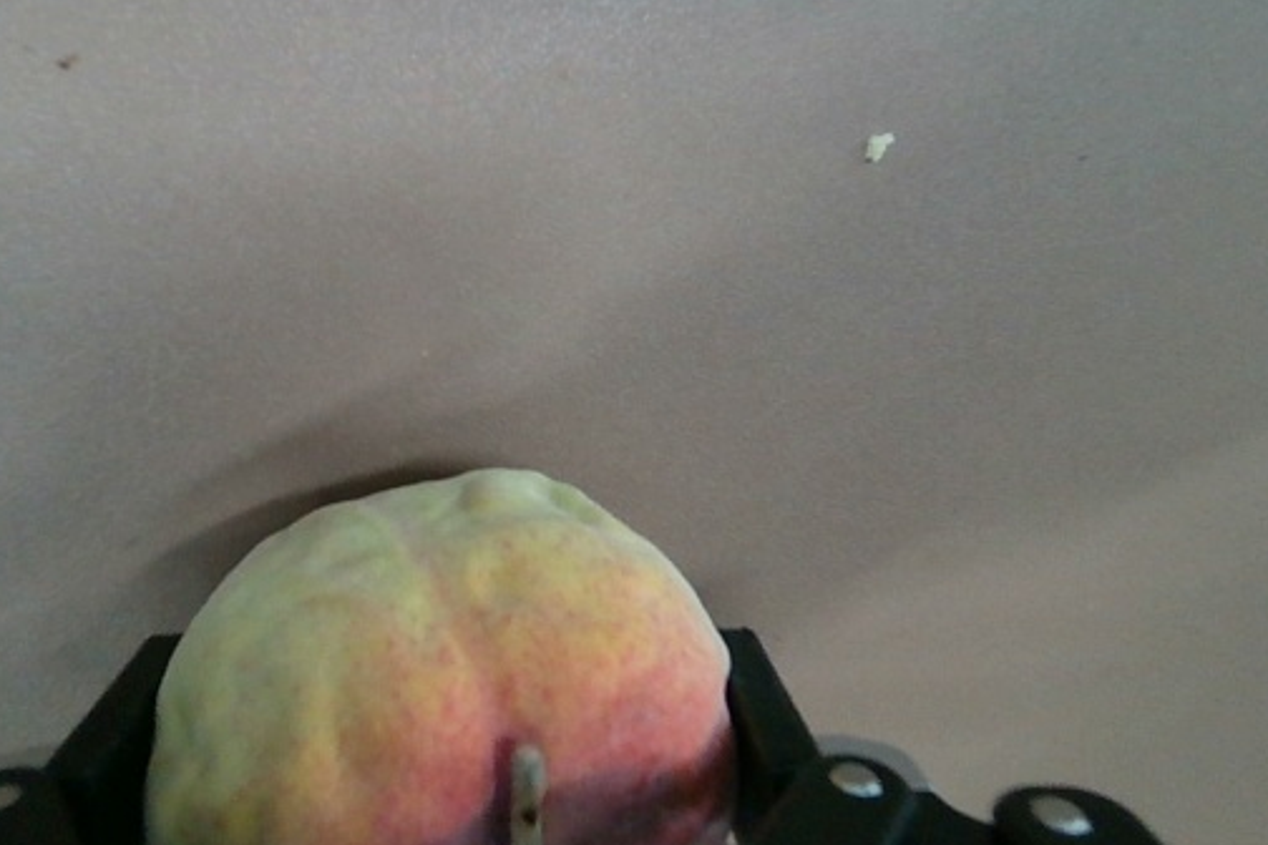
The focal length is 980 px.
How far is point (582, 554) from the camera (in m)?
0.126
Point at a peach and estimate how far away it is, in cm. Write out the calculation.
Location: (418, 632)
Edge pixels: (162, 686), (723, 686)
Span in pixels = 723 - 162 = 561 px
Actual span ≈ 7.0 cm
Distance = focal length × actual span / span in pixels = 980 × 7.0 / 561 = 12.2 cm
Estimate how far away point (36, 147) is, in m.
0.142
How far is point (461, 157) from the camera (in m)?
0.152
